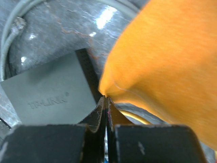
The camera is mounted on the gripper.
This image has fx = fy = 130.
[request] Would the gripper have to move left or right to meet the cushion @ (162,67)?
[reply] right
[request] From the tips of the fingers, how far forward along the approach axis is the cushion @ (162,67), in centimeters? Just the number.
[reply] 0.9
